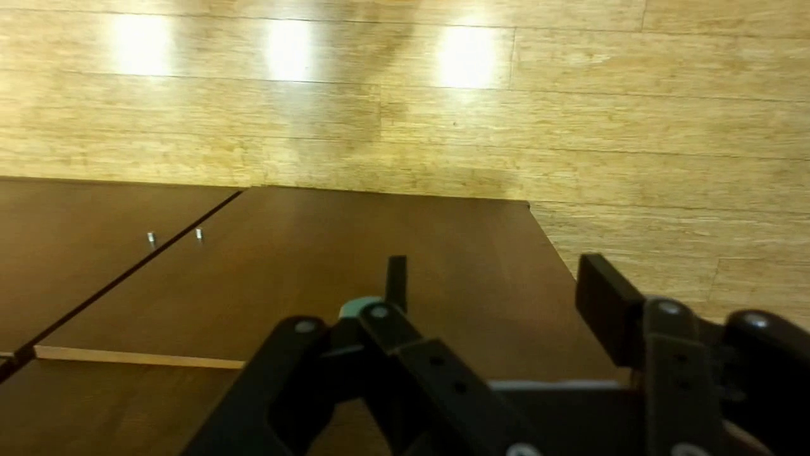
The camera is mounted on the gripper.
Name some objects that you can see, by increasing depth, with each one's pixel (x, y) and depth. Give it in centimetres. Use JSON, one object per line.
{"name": "brown wooden cabinet", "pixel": [486, 280], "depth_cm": 75.7}
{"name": "brown wooden cabinet", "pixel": [62, 244], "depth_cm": 83.4}

